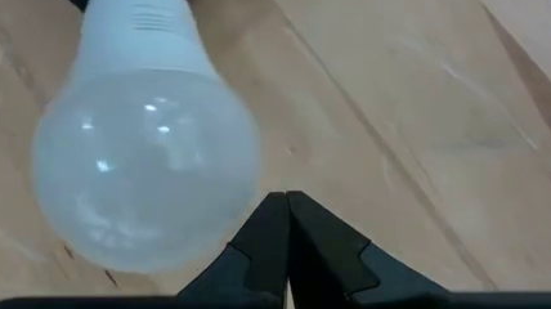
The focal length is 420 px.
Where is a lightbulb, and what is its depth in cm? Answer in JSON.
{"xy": [147, 159], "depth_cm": 8.8}
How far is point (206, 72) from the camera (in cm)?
10.3
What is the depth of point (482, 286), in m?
0.117
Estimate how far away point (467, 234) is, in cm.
11.8
